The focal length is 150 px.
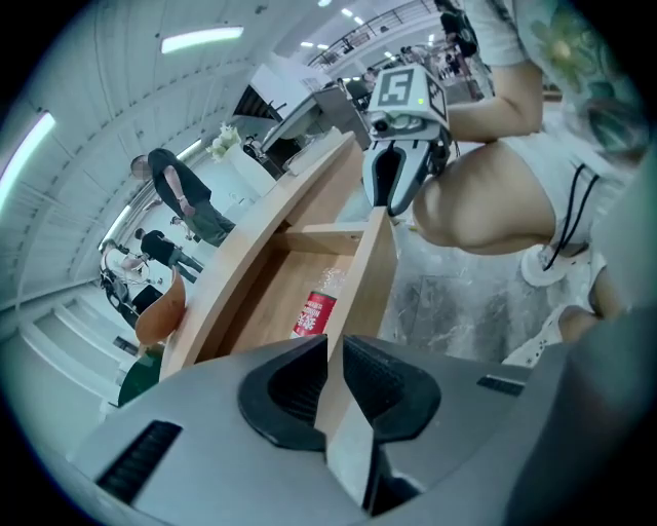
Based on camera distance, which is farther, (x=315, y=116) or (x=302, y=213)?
(x=315, y=116)

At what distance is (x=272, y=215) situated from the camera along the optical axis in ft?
0.878

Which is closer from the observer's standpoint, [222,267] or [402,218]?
[222,267]

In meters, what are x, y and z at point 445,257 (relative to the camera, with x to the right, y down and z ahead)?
(0.408, -0.012, 0.488)

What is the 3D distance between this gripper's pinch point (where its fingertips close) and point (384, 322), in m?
0.438

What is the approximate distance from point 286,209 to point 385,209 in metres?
0.171

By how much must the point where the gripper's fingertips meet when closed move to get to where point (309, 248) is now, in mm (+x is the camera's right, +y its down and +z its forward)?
(-51, -77, 183)

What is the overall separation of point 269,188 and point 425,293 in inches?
28.01

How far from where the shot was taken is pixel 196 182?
0.948 metres

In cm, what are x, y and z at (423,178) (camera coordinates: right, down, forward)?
(11.7, -10.5, 16.8)

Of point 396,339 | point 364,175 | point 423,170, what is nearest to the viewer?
point 423,170

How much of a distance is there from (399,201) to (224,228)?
1474mm

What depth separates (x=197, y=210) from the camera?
97.8 cm

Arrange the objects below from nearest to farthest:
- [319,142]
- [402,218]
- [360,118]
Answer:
[319,142], [402,218], [360,118]

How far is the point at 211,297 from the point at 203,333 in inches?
2.38

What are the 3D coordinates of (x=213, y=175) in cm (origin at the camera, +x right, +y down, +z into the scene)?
(-360.5, -259.1, 364.8)

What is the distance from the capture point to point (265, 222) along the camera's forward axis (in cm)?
26.6

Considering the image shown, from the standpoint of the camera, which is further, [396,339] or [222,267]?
[396,339]

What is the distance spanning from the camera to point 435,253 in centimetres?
51.8

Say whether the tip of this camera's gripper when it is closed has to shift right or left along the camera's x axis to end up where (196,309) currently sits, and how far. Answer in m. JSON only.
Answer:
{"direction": "left", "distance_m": 0.278}

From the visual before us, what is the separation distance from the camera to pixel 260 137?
14.334ft

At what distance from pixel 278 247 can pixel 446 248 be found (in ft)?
1.883

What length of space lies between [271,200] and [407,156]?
34.7 cm

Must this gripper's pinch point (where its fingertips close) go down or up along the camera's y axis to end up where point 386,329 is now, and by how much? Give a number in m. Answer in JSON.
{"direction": "down", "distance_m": 0.171}

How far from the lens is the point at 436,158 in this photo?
171 mm

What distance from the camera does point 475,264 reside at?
40.7 centimetres

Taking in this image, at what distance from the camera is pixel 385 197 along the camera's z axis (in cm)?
20.1
